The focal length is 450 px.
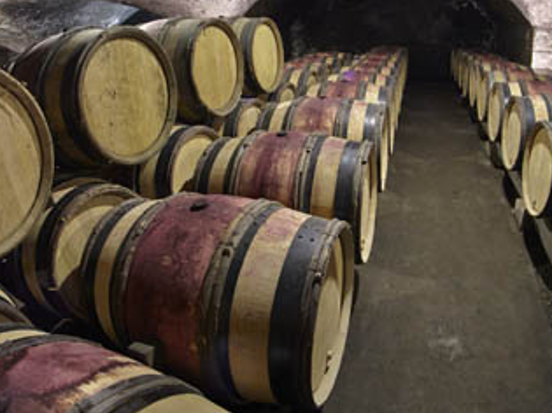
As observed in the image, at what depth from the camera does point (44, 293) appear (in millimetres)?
2290

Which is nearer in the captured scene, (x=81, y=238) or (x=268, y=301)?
(x=268, y=301)

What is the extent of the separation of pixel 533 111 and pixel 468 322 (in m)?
1.94

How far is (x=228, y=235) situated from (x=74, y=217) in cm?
94

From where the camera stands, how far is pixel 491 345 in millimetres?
2637

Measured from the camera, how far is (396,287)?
10.4ft

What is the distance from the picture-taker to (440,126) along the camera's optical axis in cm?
689

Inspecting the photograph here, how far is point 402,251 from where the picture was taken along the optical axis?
3.59 m

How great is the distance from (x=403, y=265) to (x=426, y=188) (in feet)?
5.08

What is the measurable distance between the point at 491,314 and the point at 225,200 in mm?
1962

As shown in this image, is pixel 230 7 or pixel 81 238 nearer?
pixel 81 238

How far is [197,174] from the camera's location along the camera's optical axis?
2.86 m

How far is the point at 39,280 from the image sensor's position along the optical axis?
88.6 inches

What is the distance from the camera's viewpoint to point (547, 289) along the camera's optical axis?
3.03m

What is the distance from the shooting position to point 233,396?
1837mm

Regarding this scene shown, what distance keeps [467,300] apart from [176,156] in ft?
7.13

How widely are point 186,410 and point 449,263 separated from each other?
2646mm

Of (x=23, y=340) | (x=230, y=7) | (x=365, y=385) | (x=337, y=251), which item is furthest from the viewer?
(x=230, y=7)

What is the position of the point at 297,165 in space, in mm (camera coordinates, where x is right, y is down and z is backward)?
(133, -247, -2627)

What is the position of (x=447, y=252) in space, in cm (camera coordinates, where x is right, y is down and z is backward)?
(138, 36, -354)

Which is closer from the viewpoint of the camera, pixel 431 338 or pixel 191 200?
pixel 191 200

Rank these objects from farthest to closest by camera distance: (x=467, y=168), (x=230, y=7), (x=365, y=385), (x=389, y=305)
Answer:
(x=230, y=7) → (x=467, y=168) → (x=389, y=305) → (x=365, y=385)

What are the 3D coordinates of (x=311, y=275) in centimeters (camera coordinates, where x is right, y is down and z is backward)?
(14, 24, -166)
